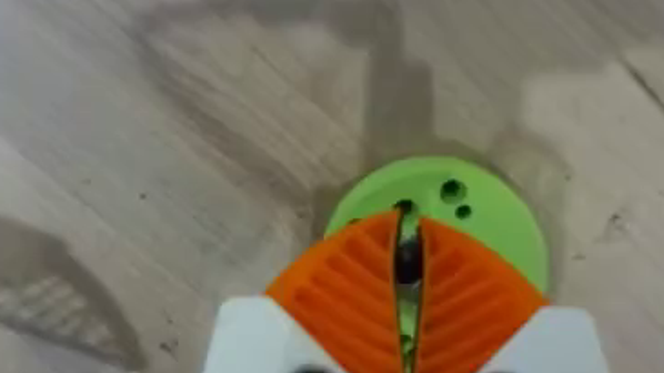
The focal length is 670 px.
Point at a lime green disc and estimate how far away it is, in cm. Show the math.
Location: (448, 190)
Edge pixels: (353, 186), (543, 236)
Size in pixels = √((543 − 353)² + (236 − 186)²) = 196 px
Actual size ≈ 7.5 cm
Depth = focal length × actual size / size in pixels = 670 × 7.5 / 196 = 25.6 cm
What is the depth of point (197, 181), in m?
0.260
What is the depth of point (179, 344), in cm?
28.1
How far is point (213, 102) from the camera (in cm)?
25.2
